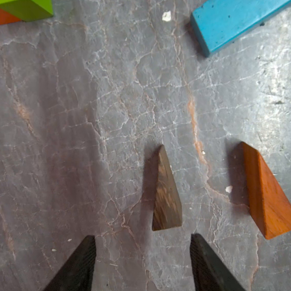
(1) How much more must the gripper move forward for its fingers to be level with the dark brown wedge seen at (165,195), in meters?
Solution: 0.04
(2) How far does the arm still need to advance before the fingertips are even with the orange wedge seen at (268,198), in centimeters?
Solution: 3
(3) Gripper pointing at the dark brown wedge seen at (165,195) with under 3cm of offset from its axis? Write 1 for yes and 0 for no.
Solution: 1
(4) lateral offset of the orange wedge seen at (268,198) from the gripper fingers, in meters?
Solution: 0.09 right
